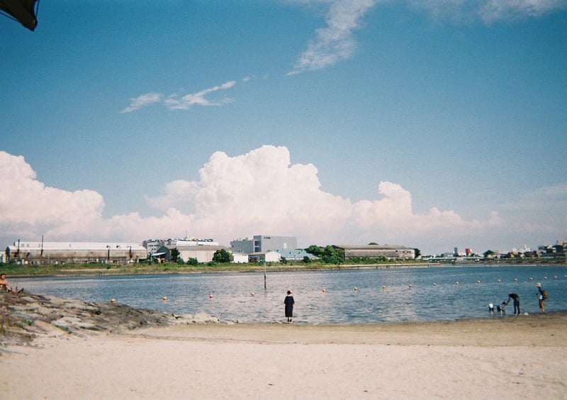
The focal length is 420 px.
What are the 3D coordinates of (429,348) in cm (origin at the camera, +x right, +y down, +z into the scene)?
(661, 674, 1917)

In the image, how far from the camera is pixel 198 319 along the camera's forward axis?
32.4m

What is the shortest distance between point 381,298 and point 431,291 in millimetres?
15936

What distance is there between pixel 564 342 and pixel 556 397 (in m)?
11.4

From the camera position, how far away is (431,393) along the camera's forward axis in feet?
40.0

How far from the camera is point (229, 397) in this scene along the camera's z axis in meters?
11.7

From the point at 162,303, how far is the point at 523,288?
5393 centimetres

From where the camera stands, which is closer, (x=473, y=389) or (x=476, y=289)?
(x=473, y=389)

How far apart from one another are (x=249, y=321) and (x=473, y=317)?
18.1m

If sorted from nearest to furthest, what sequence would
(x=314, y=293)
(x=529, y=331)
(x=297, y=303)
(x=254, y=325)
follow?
(x=529, y=331)
(x=254, y=325)
(x=297, y=303)
(x=314, y=293)

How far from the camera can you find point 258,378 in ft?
45.1

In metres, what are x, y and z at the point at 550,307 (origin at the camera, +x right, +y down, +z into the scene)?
(24.92, 10.03, 39.47)

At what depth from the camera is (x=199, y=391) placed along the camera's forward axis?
12281 millimetres

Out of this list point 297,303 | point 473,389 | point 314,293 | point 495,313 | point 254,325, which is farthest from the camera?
point 314,293

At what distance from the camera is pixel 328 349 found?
62.3ft

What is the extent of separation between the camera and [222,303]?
49250 millimetres

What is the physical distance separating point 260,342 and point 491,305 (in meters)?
23.5

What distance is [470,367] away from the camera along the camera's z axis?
50.0 feet

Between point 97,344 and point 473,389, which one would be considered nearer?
point 473,389

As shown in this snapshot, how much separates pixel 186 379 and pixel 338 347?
8.20m

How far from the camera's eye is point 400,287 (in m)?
72.8

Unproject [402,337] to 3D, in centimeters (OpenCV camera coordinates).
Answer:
(668, 772, 2378)

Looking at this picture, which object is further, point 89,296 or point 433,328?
point 89,296
